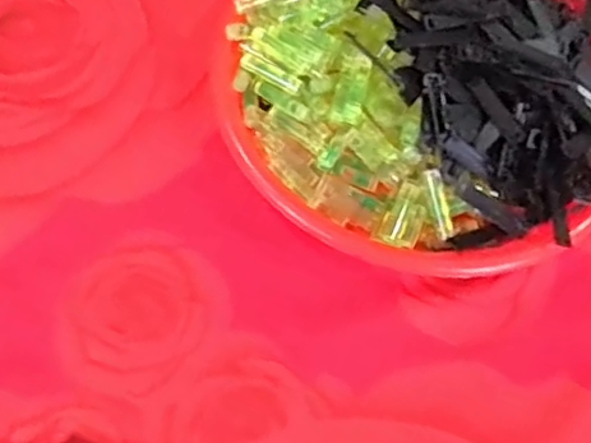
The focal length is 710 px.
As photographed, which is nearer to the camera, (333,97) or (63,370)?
(63,370)

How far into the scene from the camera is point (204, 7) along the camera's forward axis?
48.0 cm

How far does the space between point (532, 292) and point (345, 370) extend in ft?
0.388

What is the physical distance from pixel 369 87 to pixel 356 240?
0.299ft

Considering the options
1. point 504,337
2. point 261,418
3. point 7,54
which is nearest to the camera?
point 261,418

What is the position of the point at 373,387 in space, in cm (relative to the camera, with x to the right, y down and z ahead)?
(4.1, 8.7, 38.2)

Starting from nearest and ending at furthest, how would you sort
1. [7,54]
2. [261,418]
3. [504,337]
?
[261,418], [504,337], [7,54]

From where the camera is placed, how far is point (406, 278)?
405 mm

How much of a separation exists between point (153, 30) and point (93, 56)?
44 millimetres

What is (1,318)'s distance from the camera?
38.1cm

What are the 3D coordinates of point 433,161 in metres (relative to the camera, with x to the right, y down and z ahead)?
(0.077, -0.034, 0.410)

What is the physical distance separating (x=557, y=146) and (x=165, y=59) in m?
0.244

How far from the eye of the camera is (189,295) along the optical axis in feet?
1.292

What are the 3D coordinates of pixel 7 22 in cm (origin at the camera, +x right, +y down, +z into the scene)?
(-19.3, -13.3, 46.4)

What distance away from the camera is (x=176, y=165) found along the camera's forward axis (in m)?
0.429

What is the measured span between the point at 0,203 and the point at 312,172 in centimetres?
18.6

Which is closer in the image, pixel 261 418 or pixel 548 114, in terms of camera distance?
pixel 261 418

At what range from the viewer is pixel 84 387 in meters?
0.369

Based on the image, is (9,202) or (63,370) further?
(9,202)

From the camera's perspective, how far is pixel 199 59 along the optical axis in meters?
0.459

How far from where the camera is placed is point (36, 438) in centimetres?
36.6

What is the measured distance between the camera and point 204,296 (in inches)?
15.54

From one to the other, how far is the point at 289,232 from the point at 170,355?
9.7cm
